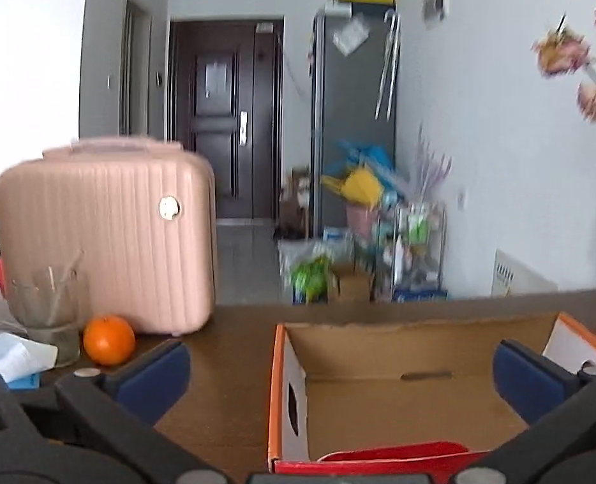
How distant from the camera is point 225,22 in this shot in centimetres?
448.3

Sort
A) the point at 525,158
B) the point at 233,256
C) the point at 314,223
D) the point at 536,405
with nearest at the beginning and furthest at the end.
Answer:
the point at 536,405
the point at 525,158
the point at 314,223
the point at 233,256

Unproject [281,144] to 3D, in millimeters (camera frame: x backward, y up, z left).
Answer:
(-4817, 995, 174)

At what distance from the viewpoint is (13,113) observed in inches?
96.56

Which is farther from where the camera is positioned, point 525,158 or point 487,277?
point 487,277

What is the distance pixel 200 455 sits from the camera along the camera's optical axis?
0.383m

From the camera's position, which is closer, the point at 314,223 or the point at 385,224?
the point at 385,224

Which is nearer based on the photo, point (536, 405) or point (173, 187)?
point (536, 405)

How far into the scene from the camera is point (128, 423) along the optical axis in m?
0.077

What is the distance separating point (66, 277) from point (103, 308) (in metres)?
0.067

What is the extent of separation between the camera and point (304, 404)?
461 millimetres

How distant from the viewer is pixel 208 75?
4.614 meters

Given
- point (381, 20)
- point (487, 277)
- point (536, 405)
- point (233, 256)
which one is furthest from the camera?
point (233, 256)

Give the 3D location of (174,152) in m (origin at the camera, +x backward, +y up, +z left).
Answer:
(-0.588, 0.112, 0.159)

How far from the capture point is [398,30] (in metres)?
2.928

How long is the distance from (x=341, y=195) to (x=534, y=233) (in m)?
1.814

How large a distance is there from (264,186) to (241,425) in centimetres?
454.9

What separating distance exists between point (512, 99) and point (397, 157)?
5.340ft

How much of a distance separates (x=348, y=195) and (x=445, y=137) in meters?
0.799

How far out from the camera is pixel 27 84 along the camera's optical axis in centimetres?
242.2

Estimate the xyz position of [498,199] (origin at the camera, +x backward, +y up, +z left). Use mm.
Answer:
(-1652, 154, -737)

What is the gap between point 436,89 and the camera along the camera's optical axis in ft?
7.509

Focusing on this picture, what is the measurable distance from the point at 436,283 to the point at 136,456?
2.272 m
